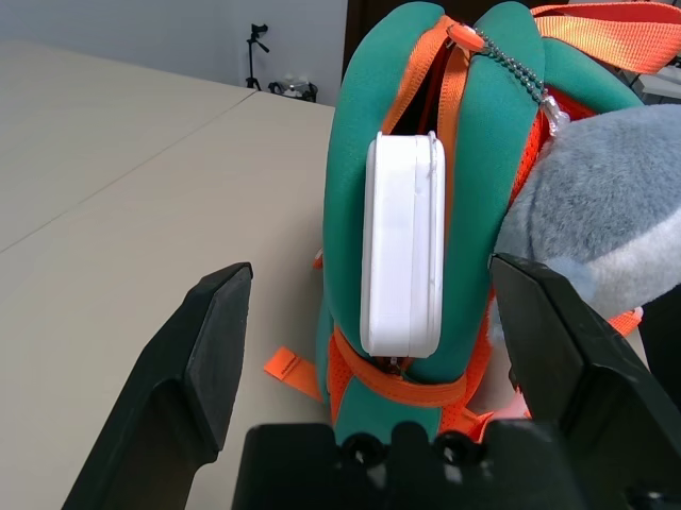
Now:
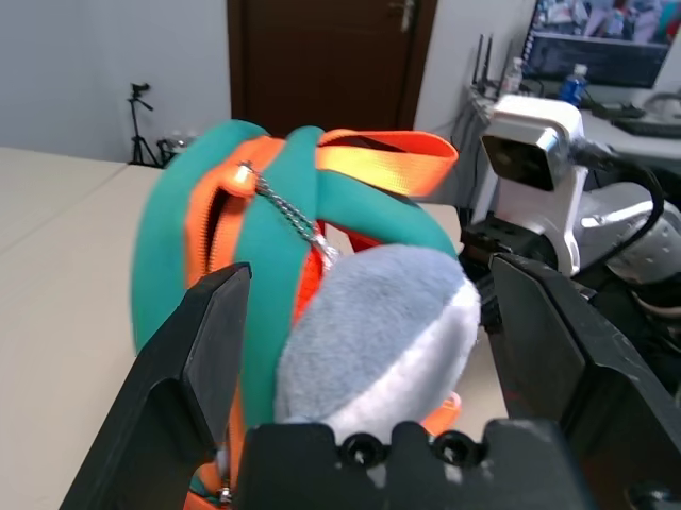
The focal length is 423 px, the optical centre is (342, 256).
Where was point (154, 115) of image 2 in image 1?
[269, 57]
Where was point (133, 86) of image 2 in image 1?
[253, 27]
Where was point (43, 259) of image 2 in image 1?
[188, 164]
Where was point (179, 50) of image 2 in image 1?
out of view
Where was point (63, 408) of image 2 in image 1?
hidden
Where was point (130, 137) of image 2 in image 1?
[245, 78]
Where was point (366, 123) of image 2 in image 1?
hidden
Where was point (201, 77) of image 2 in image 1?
[318, 19]
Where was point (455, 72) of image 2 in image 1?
hidden
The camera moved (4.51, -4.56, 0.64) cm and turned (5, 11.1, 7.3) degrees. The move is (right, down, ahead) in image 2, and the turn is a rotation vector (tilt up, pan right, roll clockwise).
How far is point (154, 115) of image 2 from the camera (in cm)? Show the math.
Match in image 1: (269, 57)
Lens distortion: small
Corrected for the turn = (269, 57) rotated by (-5, -11.1, -7.3) degrees = (162, 106)
Shift in y = 106 - 115 = -9 px, too small to triangulate
Estimated depth ≈ 221.1 cm
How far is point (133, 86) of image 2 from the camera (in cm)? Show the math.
Match in image 1: (253, 27)
Lens distortion: small
Corrected for the turn = (253, 27) rotated by (-5, -11.1, -7.3) degrees = (141, 78)
Shift in x = 141 - 133 = 8 px, too small to triangulate
Estimated depth ≈ 213.1 cm
